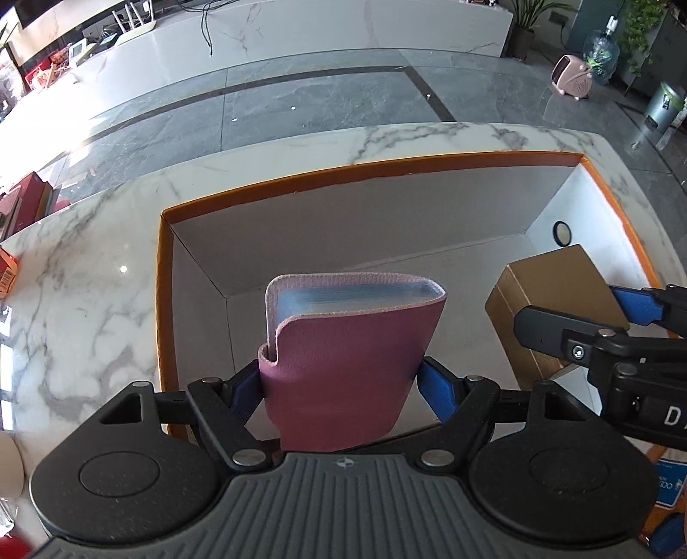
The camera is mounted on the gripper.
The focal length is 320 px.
Q1. In this photo, does the maroon card holder seen at 343,357 lie less than 30cm from the point the shot was taken from? Yes or no?
A1. Yes

Q2. The cardboard box seen at 554,288 further away than pixel 341,78? Yes or no?
A2. No

Q3. How far from the camera would you say pixel 92,347 is? (Unit: centimetres)
A3. ~22.5cm

Q4. How far away does pixel 498,69 sit from the point where this was shot? (Unit: centimetres)
A4. ~118.4cm

Q5. How far is pixel 303,339 from me, looking through this camera? (Unit: centimetres)
A5. ~9.8cm

